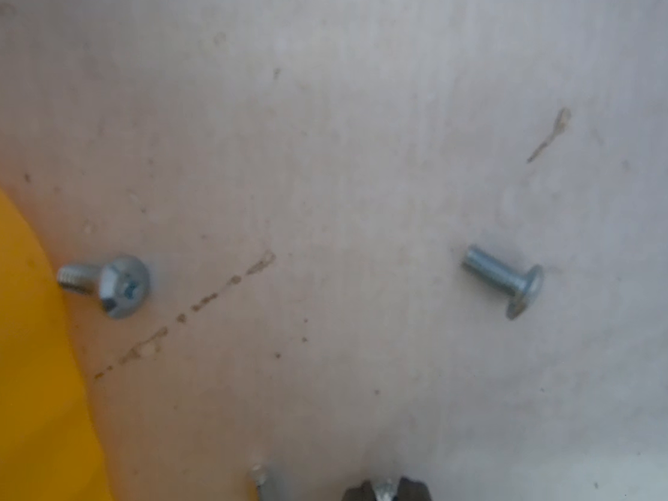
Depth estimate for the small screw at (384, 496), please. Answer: About 3.7 in.
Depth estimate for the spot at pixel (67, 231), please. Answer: About 3.7 in.
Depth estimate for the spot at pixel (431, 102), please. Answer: About 3.2 in.
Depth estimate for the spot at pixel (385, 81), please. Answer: About 3.2 in.
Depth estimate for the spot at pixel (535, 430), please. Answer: About 3.6 in.
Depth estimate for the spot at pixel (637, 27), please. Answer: About 3.0 in.
